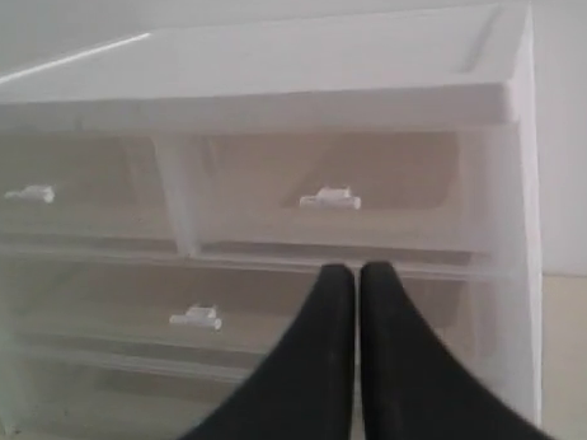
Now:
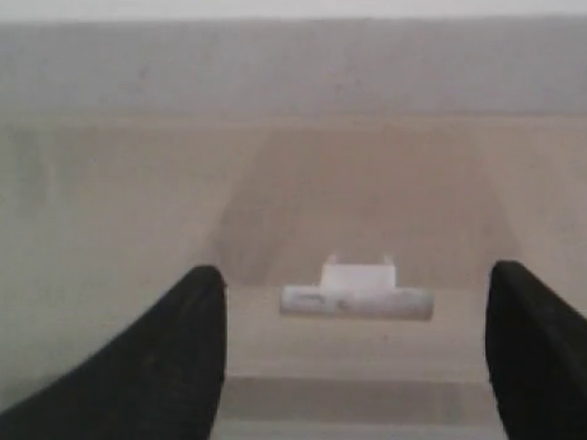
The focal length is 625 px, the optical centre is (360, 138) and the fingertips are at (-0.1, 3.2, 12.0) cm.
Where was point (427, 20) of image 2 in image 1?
[338, 88]
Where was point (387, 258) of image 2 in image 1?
[346, 185]
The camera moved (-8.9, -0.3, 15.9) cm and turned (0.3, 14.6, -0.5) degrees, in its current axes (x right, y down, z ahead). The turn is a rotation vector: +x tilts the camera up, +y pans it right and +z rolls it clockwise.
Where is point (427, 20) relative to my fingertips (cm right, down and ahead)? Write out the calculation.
Match in image 1: (338, 88)
Lens distortion: small
With the camera's turn undone = (338, 88) rotated by (-0.3, -14.6, 0.5) degrees = (174, 88)
Parallax in x = 174 - 427 = -253 px
Pixels from centre = 174 - 360 = -186 px
Depth = (focal length · move right - pixels from centre · move ahead) / parallax = (625 · (-8.9) - (-186) · 15.9) / (-253) = (-5562.5 - (-2957.4)) / (-253) = -2605.1 / (-253) = 10.3 cm
Right of the camera = (x - centre x) · depth / focal length = (427 - 360) · 10.3 / 625 = 1.1 cm
Down from the camera = (y - centre y) · depth / focal length = (20 - 138) · 10.3 / 625 = -1.9 cm
From the fingertips = (right, down, depth) - fingertips = (1.1, -1.9, 10.3) - (-0.1, 3.2, 12.0) = (1.2, -5.1, -1.7) cm
Between the fingers? no
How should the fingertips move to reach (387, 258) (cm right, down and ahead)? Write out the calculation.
Match in image 1: (346, 185)
Lens distortion: small
With the camera's turn undone = (346, 185) rotated by (-0.3, -14.6, 0.5) degrees = (182, 189)
Parallax in x = 182 - 387 = -205 px
Pixels from centre = 182 - 360 = -178 px
Depth = (focal length · move right - pixels from centre · move ahead) / parallax = (625 · (-8.9) - (-178) · 15.9) / (-205) = (-5562.5 - (-2830.2)) / (-205) = -2732.3 / (-205) = 13.3 cm
Right of the camera = (x - centre x) · depth / focal length = (387 - 360) · 13.3 / 625 = 0.6 cm
Down from the camera = (y - centre y) · depth / focal length = (258 - 138) · 13.3 / 625 = 2.6 cm
From the fingertips = (right, down, depth) - fingertips = (0.6, 2.6, 13.3) - (-0.1, 3.2, 12.0) = (0.7, -0.6, 1.3) cm
Between the fingers? maybe
